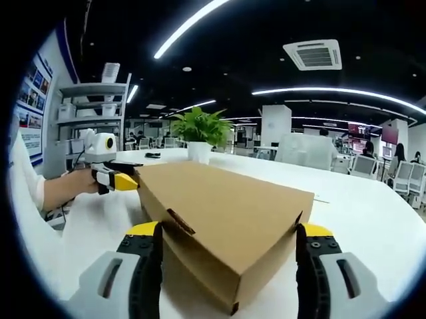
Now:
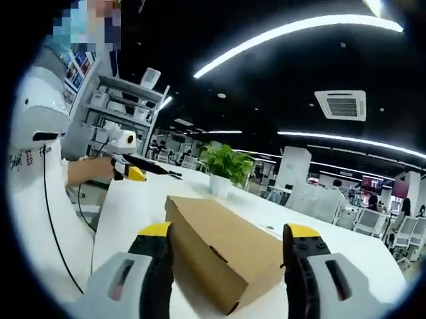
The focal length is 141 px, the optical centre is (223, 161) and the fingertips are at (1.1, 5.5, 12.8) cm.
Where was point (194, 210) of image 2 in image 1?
[160, 174]
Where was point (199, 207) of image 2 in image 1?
[167, 170]
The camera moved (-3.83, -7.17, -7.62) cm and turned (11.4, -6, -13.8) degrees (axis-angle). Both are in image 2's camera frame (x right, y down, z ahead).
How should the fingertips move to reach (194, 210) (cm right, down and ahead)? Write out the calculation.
Match in image 1: (160, 174)
Lens distortion: too large to triangulate
Estimated depth: about 30.3 cm
Right of the camera: about -6.7 cm
Down from the camera: about 11.2 cm
From the fingertips = (right, down, depth) - fingertips = (-6.7, 11.2, 30.3) - (1.1, 5.5, 12.8) = (-7.8, 5.7, 17.5) cm
If I closed now, would that point be between the fingertips? no
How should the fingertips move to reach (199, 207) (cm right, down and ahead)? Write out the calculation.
Match in image 1: (167, 170)
Lens distortion: too large to triangulate
Estimated depth: about 33.1 cm
Right of the camera: about -6.1 cm
Down from the camera: about 11.4 cm
From the fingertips = (right, down, depth) - fingertips = (-6.1, 11.4, 33.1) - (1.1, 5.5, 12.8) = (-7.2, 5.9, 20.3) cm
If I closed now, would that point be between the fingertips? no
